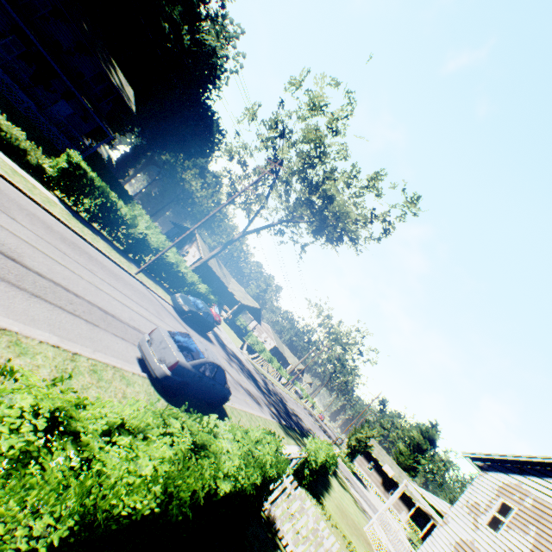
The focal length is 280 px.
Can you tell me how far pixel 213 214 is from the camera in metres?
17.7

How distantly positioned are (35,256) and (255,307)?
4489 centimetres

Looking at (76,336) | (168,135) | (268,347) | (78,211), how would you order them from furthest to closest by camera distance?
(268,347) > (168,135) > (78,211) > (76,336)

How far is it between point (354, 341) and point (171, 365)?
6135 centimetres

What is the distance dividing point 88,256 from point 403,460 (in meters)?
71.5

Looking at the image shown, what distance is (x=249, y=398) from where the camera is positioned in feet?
62.3

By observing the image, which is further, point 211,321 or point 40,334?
point 211,321

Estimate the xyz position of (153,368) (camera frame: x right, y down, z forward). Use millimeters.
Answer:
(-3576, 2698, 8031)

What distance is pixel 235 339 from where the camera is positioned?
42.9 metres

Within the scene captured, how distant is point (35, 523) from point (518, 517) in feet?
61.1

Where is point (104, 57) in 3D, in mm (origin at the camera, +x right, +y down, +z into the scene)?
(-17417, -22243, 28078)

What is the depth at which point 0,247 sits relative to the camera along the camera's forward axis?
6.81 meters

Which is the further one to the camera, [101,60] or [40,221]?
[101,60]

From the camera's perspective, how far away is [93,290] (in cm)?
978

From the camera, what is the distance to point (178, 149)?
53.3m

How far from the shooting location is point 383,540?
17156 millimetres

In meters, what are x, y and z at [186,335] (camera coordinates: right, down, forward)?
(-3.08, 2.07, 9.52)

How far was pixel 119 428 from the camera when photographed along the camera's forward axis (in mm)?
2855

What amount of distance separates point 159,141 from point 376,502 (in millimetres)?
73788

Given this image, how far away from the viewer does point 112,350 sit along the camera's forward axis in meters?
7.80

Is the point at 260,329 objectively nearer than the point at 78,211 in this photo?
No

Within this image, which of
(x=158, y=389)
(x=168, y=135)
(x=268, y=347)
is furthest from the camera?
(x=268, y=347)

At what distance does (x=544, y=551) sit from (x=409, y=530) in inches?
1723
